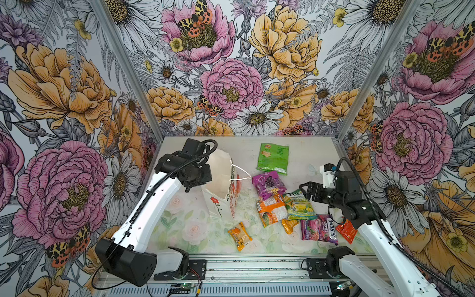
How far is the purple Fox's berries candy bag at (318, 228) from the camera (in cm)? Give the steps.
Opposite edges: (300, 228), (335, 228)
True span ≈ 15.3 cm
Apparent span = 335 - 300 = 35 px
Focal length ≈ 190 px
Depth = focal length * true span / apparent span = 190 * 15.3 / 35 = 83.1 cm
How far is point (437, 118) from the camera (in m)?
0.659
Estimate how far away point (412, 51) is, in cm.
75.0
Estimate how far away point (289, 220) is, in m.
0.864
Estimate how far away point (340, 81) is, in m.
0.989
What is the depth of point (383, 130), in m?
0.907
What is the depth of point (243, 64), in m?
0.916
